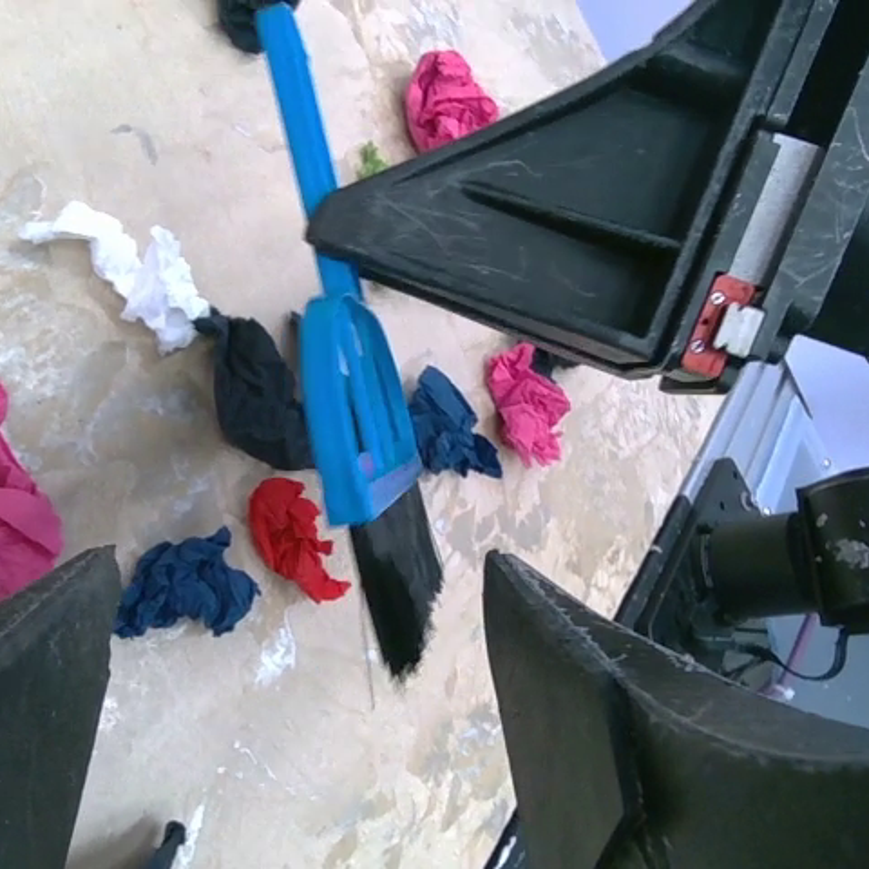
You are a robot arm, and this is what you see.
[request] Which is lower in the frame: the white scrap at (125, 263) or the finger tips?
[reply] In the frame, the finger tips appear lower than the white scrap at (125, 263).
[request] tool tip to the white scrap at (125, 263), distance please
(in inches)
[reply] Estimated at 6.9 inches.
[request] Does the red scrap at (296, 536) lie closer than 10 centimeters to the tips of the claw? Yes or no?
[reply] no
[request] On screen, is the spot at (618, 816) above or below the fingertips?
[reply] In the image, the spot at (618, 816) is below the fingertips.
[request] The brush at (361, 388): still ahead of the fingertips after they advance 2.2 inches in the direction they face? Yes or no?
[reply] no
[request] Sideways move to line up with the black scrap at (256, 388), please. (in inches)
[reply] That's 0.9 inches left.
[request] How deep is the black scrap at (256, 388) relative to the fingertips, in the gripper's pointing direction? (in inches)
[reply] About 5.2 inches, forward only.
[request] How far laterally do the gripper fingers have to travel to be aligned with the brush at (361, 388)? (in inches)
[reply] 0.5 inches right, roughly.
